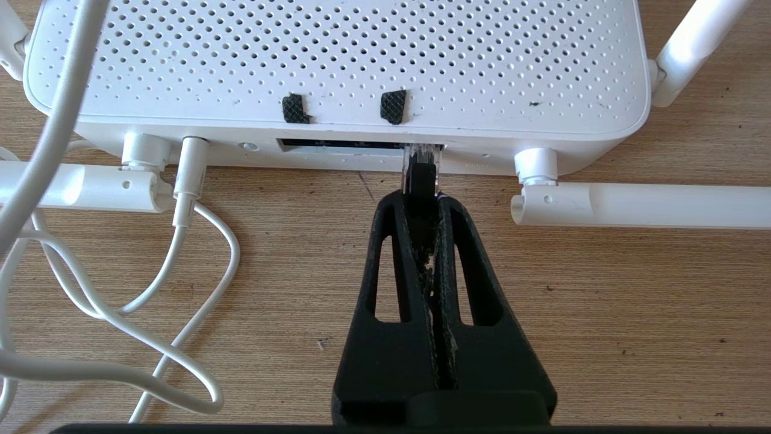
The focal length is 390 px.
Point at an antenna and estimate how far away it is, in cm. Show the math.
Pixel: (697, 31)
Opposite edges: (674, 31), (707, 56)
Span in the image = sqrt((707 - 674)^2 + (56 - 31)^2) = 41 px
Physical span ≈ 1.3 cm
Depth = focal length * physical span / span in the image = 390 * 1.3 / 41 = 12.4 cm
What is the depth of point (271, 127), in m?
0.118
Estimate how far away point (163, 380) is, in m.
0.139
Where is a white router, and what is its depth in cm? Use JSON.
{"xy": [271, 77], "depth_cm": 12.1}
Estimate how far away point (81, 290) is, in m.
0.145
